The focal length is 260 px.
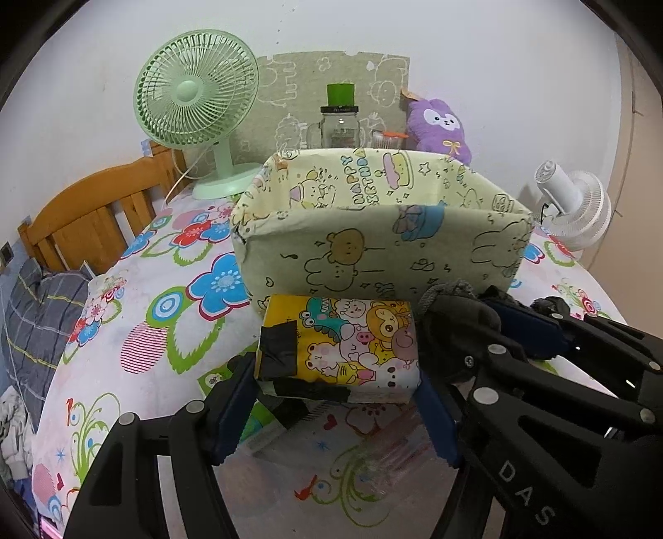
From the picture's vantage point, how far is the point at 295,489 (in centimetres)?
10.9

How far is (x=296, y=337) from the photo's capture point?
0.115 m

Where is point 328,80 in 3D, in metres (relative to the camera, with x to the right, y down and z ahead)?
(-0.013, -0.478, 0.435)

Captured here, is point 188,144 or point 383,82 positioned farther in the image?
point 383,82

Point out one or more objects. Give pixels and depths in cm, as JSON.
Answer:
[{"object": "cartoon tissue pack", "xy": [340, 344], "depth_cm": 11.3}]

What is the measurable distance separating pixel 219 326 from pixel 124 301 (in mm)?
151

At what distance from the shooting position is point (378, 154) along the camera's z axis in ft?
0.771

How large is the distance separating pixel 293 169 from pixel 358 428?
0.238m

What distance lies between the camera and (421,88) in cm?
45.1

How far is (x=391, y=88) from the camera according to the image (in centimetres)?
45.6

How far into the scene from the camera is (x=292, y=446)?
12.9cm

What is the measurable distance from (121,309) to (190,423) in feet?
0.806

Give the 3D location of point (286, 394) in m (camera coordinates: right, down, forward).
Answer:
(-0.022, 0.048, 0.109)

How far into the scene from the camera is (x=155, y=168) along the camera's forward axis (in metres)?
0.468

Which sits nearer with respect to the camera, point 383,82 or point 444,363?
point 444,363

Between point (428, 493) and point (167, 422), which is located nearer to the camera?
point (167, 422)

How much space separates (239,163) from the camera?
0.550 m
